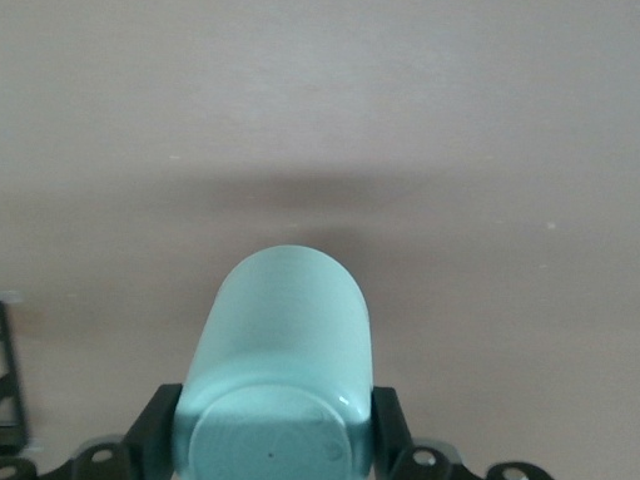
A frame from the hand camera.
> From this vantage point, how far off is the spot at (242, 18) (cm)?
33.4
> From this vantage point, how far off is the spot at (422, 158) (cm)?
35.9
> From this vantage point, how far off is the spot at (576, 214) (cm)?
37.0
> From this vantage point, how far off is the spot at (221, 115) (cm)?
34.9
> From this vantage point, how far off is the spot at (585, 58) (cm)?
34.4
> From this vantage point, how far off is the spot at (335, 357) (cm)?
14.0
